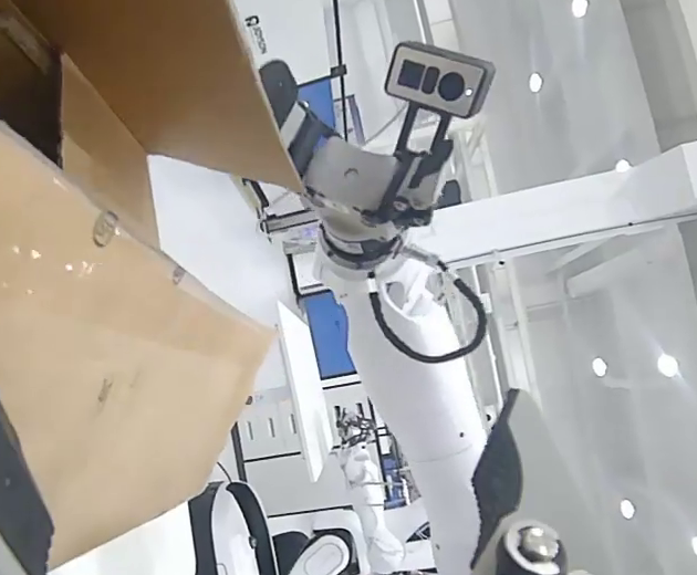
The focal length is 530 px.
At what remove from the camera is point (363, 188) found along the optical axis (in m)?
0.37

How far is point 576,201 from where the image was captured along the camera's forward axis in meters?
6.45

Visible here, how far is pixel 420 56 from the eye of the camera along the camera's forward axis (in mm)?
392

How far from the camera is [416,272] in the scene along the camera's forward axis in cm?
47.0

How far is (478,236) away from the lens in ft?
21.38

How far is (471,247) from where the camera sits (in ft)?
21.34

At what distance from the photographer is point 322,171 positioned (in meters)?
0.37

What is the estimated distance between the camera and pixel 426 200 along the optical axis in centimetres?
37.6

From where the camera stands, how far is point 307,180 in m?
0.36
